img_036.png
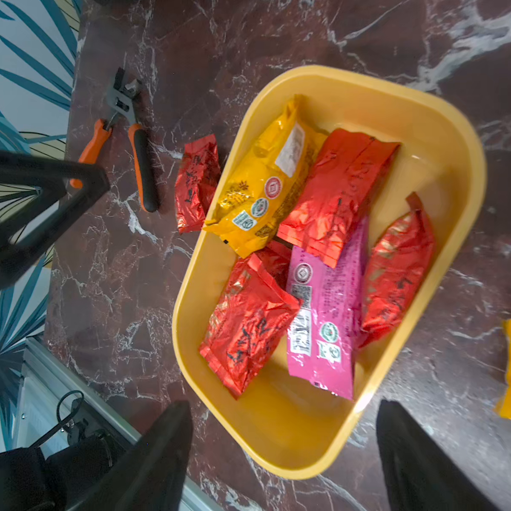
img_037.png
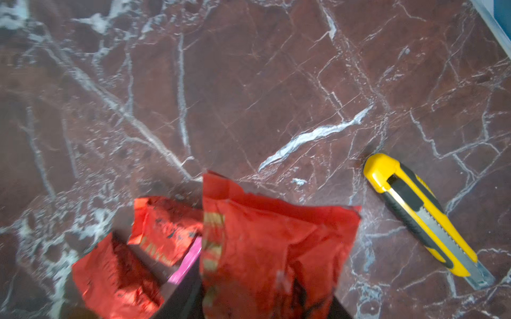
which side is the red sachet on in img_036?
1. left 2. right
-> 2
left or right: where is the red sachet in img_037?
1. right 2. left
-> 2
